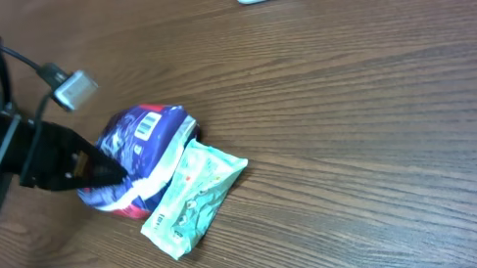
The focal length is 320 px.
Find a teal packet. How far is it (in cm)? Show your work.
Position in the image: (210, 169)
Opposite edges: (160, 247), (219, 150)
Apparent span = √((219 − 160)² + (247 − 150)²) = 114 px
Actual span ≈ 11.9 cm
Distance = focal length × actual span ÷ apparent span = 320 × 11.9 ÷ 114 = 33.4 cm
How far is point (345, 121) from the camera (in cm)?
30.9
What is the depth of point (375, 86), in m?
0.305
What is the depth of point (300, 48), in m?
0.364
